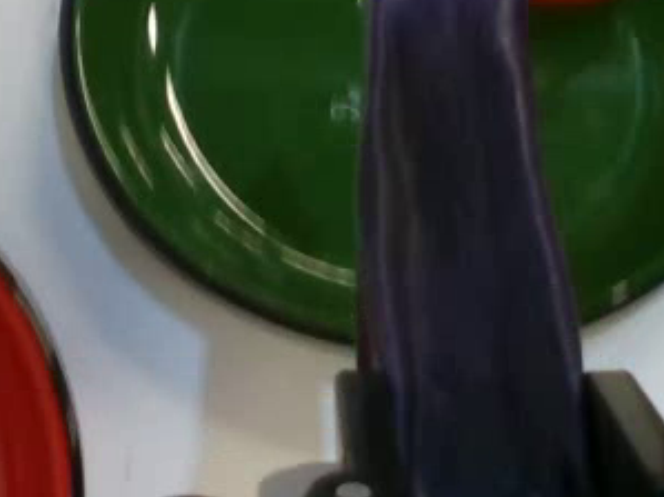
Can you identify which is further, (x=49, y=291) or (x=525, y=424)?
(x=49, y=291)

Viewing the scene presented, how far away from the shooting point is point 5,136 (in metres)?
0.43

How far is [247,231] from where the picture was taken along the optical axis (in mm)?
418

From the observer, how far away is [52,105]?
440 millimetres

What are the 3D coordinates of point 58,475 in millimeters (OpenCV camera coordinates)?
(-75, 62, 365)

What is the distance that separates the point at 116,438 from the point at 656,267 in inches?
6.56

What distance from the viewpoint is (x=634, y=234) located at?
1.366 ft

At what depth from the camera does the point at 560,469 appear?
171 mm

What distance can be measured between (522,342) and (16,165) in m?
0.29

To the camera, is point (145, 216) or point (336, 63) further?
point (336, 63)

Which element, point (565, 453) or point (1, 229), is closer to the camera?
point (565, 453)

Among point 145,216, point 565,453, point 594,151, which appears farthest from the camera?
point 594,151

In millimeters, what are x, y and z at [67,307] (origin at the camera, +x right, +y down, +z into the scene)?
(-83, 19, 416)

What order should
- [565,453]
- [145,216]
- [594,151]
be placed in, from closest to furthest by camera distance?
[565,453] → [145,216] → [594,151]

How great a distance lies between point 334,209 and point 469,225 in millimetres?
249

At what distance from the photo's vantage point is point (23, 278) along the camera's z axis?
0.42 metres

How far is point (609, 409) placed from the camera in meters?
0.17

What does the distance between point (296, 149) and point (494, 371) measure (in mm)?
265

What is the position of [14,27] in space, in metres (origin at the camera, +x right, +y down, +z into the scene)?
(-0.108, -0.075, 0.449)

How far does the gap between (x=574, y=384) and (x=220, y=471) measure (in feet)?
0.79

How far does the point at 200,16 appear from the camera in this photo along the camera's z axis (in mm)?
448

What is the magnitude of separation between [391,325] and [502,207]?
21mm

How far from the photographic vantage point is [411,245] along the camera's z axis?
18.0 cm
